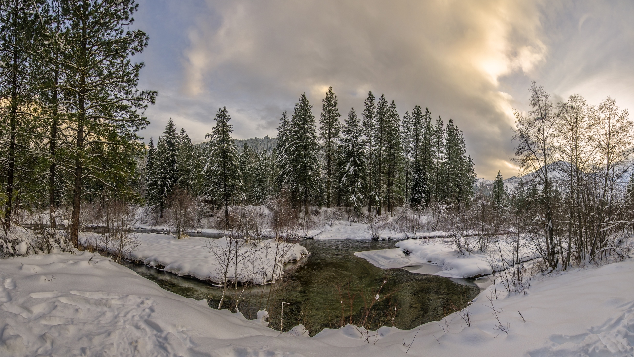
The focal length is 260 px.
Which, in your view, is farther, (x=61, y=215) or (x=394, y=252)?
(x=394, y=252)

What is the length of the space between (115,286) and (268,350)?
330 cm

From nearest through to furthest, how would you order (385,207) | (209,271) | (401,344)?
(401,344), (209,271), (385,207)

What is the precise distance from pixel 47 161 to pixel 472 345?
13.1 m

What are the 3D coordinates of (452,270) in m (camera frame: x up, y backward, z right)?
(-4.85, -13.93, 7.13)

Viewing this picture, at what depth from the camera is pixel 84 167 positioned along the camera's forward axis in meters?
10.4

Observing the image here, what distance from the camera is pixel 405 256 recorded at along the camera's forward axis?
674 inches

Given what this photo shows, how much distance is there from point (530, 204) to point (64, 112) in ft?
61.3

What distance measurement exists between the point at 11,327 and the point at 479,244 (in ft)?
63.8

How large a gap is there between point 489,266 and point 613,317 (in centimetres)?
1072

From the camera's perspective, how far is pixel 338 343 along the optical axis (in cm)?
478

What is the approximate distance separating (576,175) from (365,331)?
10.3 metres

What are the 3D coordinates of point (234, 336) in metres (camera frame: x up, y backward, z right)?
(-2.45, -4.10, -1.27)

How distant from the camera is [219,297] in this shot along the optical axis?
10.1m

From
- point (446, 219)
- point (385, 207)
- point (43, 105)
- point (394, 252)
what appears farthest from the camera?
point (385, 207)

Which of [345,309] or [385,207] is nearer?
[345,309]

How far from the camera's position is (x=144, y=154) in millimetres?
10641

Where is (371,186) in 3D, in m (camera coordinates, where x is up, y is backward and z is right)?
(-1.01, -32.97, 6.80)

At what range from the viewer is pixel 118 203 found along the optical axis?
1681 cm

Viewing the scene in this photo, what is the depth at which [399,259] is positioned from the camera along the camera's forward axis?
53.6 feet

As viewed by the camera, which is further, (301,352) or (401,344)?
(401,344)

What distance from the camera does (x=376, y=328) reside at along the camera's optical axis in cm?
764

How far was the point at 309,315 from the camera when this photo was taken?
8.58 m
